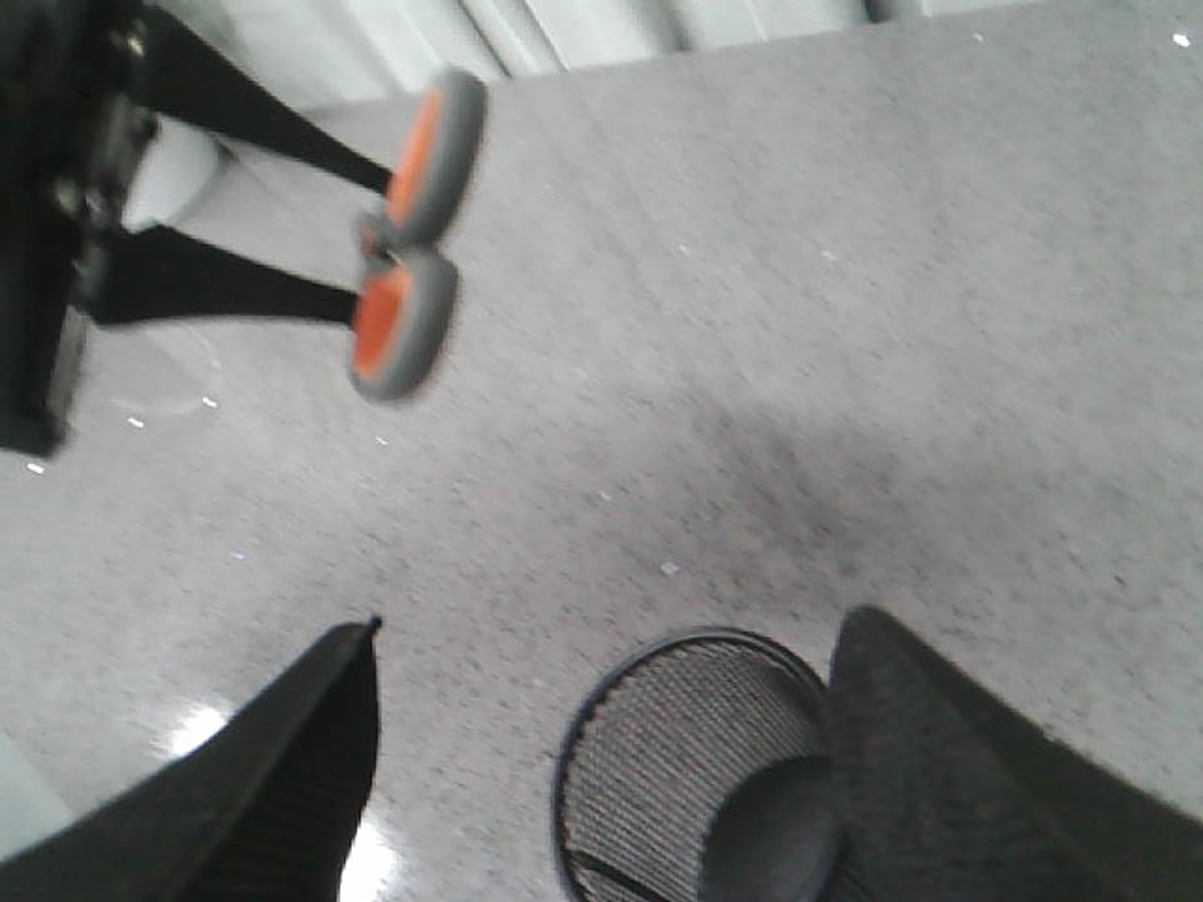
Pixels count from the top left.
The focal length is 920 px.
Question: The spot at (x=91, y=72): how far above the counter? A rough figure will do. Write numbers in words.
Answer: twenty-eight centimetres

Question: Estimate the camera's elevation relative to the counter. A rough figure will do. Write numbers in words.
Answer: thirty-two centimetres

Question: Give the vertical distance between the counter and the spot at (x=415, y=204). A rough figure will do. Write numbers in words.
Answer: twenty-two centimetres

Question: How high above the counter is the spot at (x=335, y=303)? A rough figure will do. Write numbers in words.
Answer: twenty centimetres

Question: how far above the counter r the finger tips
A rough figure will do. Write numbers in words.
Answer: twenty-three centimetres

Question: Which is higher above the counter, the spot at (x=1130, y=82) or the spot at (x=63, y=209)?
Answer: the spot at (x=63, y=209)

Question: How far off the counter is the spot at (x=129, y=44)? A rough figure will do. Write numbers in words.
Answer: twenty-eight centimetres

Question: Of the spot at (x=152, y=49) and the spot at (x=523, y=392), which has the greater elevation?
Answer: the spot at (x=152, y=49)

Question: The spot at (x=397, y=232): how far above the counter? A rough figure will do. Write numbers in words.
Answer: twenty-two centimetres

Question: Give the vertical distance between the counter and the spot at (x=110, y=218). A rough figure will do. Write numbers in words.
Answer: twenty-six centimetres

